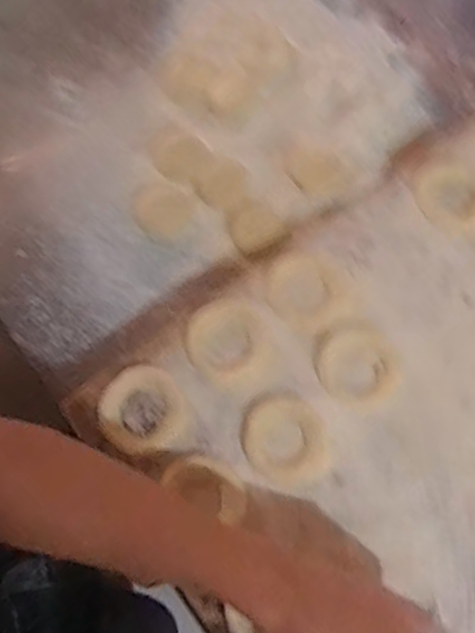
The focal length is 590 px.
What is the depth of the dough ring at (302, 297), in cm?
50.0
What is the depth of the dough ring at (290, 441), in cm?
47.2
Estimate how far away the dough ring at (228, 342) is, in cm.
48.5
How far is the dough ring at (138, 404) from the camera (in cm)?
46.7
